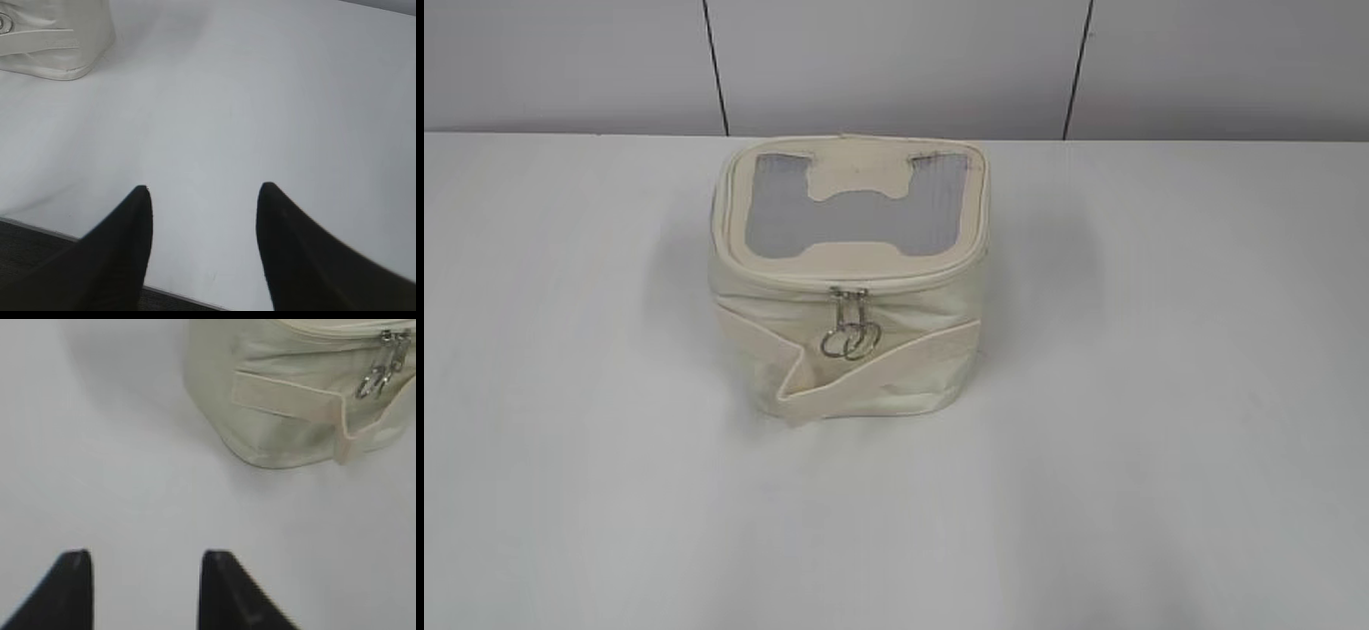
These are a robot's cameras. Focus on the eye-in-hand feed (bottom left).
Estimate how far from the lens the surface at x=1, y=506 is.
Roughly 17.0 inches from the viewpoint.

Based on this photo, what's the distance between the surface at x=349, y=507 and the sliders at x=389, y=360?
My estimate is 4.6 inches.

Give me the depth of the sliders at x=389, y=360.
Maybe 16.6 inches.

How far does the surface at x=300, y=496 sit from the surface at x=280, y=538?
Somewhere around 1.8 inches.

